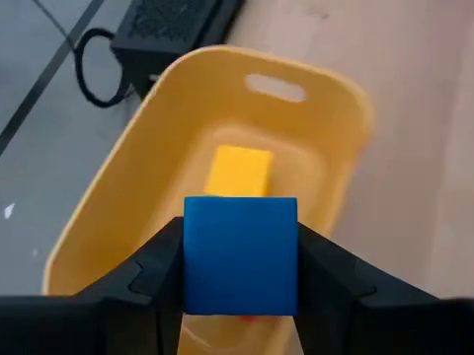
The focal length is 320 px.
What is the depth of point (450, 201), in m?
0.170
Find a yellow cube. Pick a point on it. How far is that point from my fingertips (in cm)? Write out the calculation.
Where the fingertips would meet: pixel (235, 236), depth ≈ 11.0 cm
Yellow cube: pixel (239, 173), depth ≈ 16.2 cm
Forward = object depth − fingertip depth = 16.2 − 11.0 = 5.2 cm
Right of the fingertips ≈ 0.7 cm
Down from the fingertips ≈ -2.3 cm
Distance = √(forward² + right² + down²) = √(5.2² + 0.7² + (-2.3)²) = 5.7 cm
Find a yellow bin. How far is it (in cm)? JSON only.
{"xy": [235, 97], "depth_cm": 18.4}
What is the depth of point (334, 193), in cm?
14.9
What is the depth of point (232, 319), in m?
0.163
